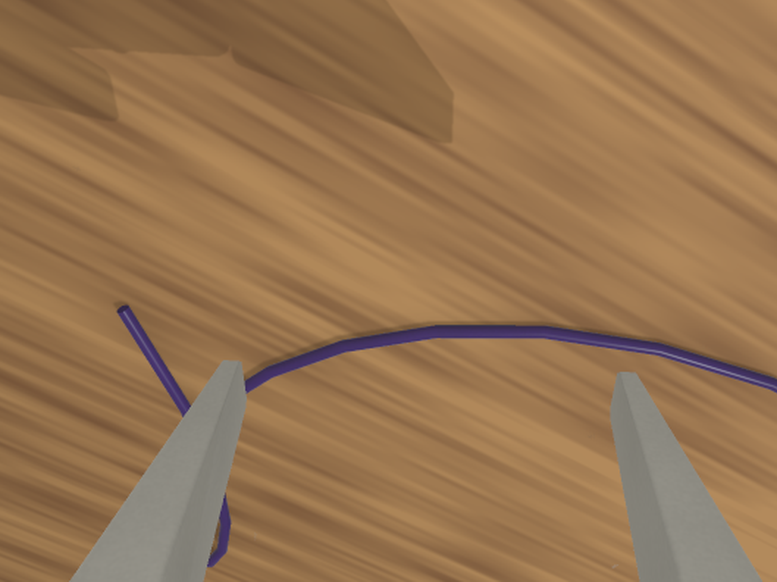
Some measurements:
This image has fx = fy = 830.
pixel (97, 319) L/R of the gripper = left
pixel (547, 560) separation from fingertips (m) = 0.160
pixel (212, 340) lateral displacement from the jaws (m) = left by 0.063
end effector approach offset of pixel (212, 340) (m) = 0.069
